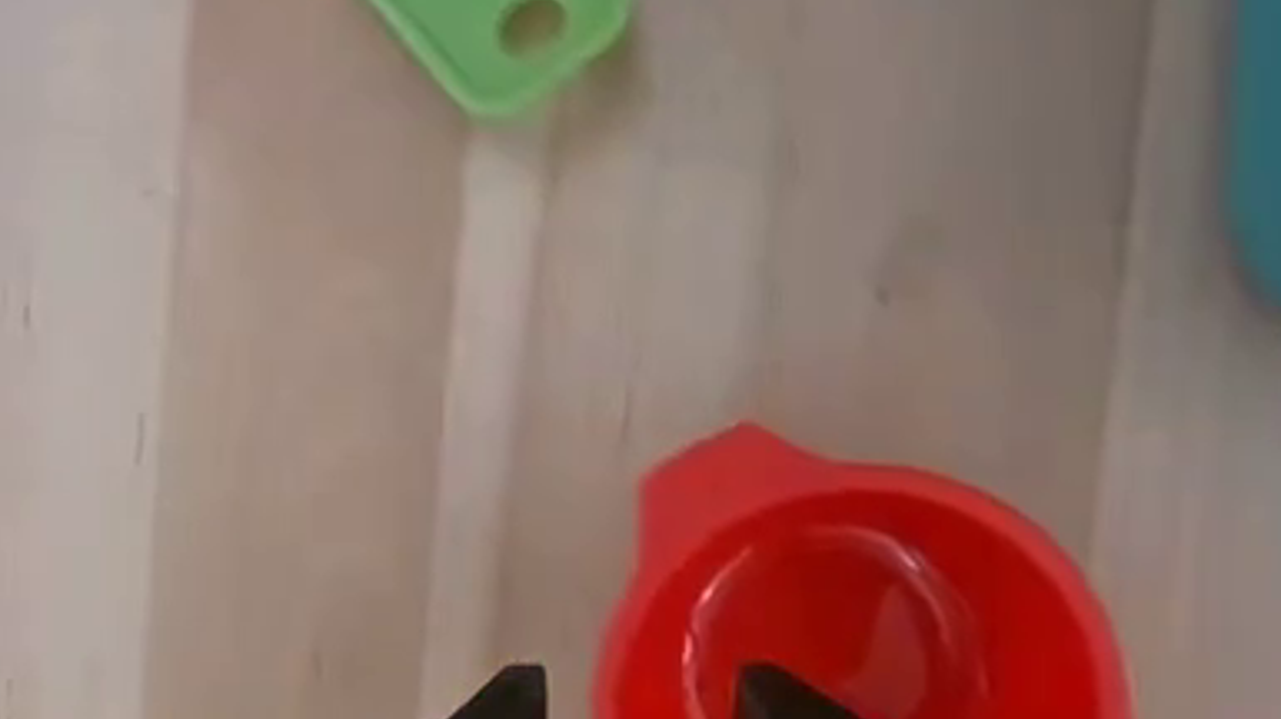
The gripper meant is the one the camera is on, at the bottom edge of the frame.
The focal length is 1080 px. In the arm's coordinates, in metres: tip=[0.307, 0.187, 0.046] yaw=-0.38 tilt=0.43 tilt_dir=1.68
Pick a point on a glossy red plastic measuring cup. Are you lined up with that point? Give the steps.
Glossy red plastic measuring cup: pixel (863, 574)
Spot straight below the gripper: (672, 662)
Error right in the picture: about 0.027 m
Error up in the picture: about 0.012 m
Picture right, in the arm's axes = (cos(yaw), sin(yaw)) = (cos(-0.38), sin(-0.38)) = (0.929, -0.371)
Picture up, in the arm's axes = (-sin(yaw), cos(yaw)) = (0.371, 0.929)
Move = error right * picture right + error up * picture up = 0.027 * (0.929, -0.371) + 0.012 * (0.371, 0.929) = (0.030, 0.001) m
Target = tip + move = (0.307, 0.187) + (0.030, 0.001) = (0.337, 0.188) m
Length of the move = sqrt(0.030^2 + 0.001^2) = 0.030 m
Lined up (within 0.02 m)? 0.030 >= 0.02, so no
